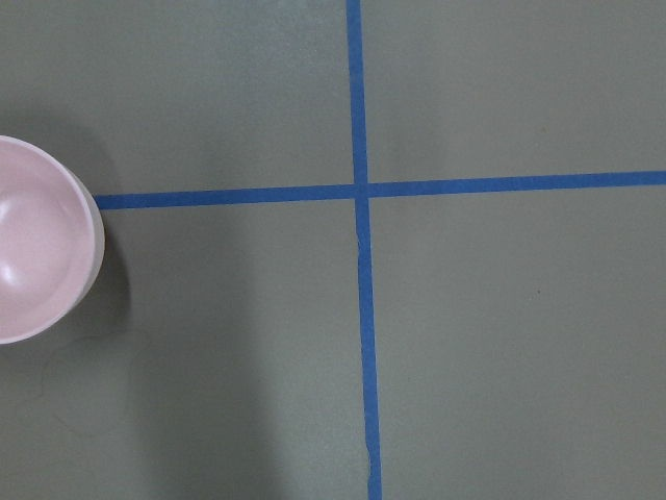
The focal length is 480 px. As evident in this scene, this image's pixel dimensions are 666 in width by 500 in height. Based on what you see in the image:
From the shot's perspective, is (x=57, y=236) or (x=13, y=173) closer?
(x=13, y=173)

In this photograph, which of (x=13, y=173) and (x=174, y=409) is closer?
(x=13, y=173)

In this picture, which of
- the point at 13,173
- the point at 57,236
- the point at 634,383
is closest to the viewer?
the point at 13,173

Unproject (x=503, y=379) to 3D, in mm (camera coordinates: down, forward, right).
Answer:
(96, 350, 124)

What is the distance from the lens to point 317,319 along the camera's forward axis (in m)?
0.343

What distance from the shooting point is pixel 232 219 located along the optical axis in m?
0.338

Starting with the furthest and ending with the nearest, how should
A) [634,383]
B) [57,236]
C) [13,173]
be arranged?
1. [634,383]
2. [57,236]
3. [13,173]

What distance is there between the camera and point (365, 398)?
0.346m

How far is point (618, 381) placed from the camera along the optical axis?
13.95 inches

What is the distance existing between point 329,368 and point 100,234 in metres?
0.176

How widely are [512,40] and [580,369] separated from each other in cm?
24.4

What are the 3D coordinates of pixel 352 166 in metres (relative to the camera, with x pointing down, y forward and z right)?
(-0.058, 0.341, 0.014)

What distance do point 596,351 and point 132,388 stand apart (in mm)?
336

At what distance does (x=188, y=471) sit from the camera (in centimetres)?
34.1

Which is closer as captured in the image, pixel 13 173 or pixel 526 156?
pixel 13 173

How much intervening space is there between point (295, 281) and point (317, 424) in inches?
4.09

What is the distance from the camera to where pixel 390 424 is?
347 millimetres

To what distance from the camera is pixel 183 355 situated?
33.9 cm

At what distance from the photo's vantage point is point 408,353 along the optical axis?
34.7cm

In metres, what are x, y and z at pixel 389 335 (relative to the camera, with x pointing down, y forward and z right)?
(0.063, 0.346, 0.041)

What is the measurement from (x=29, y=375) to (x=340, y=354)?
0.716 feet

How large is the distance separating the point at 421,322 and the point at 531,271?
0.289ft

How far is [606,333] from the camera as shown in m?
0.353
